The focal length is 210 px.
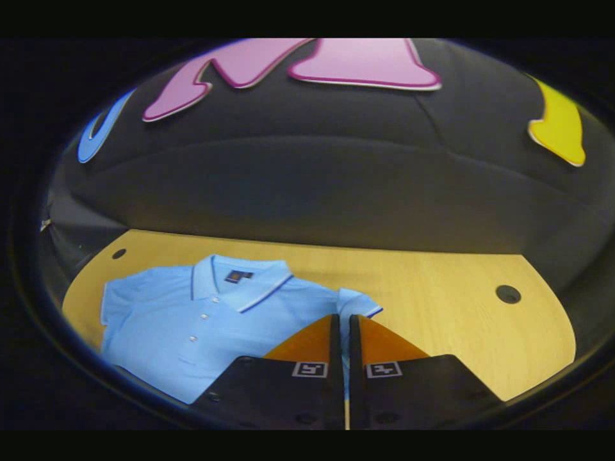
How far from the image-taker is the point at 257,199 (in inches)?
12.87

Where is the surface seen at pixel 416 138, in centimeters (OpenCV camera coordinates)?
(13.1, -13.4, 20.6)

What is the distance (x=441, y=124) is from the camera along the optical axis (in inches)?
7.11

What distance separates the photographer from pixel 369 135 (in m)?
0.218

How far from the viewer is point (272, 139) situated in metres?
0.244

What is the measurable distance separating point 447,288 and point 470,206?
0.546 feet

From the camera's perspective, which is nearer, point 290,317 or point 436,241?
point 290,317

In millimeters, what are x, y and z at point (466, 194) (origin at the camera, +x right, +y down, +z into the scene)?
(246, -67, 247)

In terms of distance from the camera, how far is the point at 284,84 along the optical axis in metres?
0.183

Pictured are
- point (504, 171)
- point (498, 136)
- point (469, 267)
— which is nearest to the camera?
point (498, 136)

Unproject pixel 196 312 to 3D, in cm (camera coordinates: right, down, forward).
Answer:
(-16.8, 12.9, 24.5)

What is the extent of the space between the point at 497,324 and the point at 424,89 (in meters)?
0.387

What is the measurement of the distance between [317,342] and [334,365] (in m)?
0.026

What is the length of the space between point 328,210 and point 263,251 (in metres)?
0.164

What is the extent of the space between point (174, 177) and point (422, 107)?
409 millimetres

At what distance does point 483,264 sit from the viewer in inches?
12.38

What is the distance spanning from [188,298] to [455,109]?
0.482 metres

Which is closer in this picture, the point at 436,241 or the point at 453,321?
the point at 453,321

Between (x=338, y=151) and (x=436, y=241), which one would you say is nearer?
(x=338, y=151)

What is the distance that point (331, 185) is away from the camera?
0.938 ft

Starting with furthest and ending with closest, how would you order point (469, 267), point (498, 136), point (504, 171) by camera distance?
point (469, 267), point (504, 171), point (498, 136)

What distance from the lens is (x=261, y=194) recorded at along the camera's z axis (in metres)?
0.318

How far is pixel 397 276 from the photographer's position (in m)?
0.319
